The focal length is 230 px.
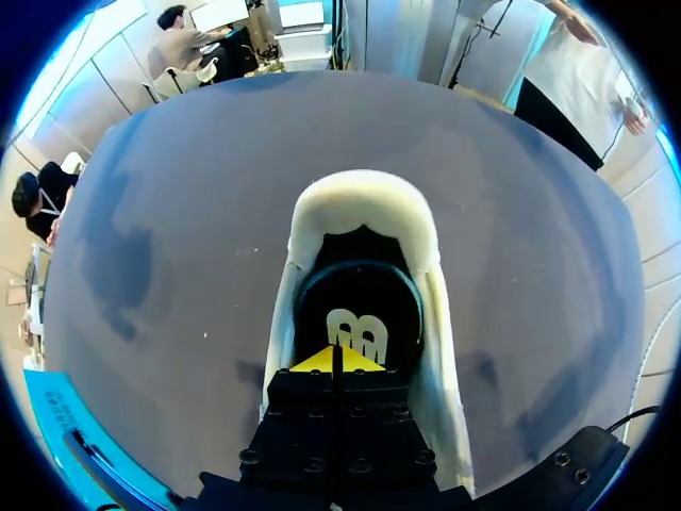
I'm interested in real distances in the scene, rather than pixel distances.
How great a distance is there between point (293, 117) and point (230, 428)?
0.333 metres

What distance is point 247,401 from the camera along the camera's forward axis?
5.71 inches

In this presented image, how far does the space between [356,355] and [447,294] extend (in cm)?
10.5

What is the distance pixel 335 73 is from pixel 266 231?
0.283 metres

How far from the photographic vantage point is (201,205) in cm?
19.8

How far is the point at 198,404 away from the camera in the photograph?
142 millimetres

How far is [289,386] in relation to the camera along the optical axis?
0.074 m

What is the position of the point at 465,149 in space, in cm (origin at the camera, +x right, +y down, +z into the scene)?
(14.8, -13.0, 21.0)

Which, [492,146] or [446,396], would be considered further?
[492,146]

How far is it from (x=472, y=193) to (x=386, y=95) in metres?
0.178

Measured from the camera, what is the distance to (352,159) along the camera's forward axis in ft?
0.674

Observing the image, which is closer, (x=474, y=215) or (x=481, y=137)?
(x=474, y=215)

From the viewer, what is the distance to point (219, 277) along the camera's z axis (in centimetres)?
17.6

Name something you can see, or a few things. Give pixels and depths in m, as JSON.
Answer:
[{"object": "black insole", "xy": [359, 311], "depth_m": 0.098}, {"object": "shoe", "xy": [363, 217], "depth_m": 0.067}]

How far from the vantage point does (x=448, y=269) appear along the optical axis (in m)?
0.171

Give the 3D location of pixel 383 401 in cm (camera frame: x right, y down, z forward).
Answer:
(1.6, 5.1, 6.9)

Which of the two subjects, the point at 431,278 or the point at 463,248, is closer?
the point at 431,278

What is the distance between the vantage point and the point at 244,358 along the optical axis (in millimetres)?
156
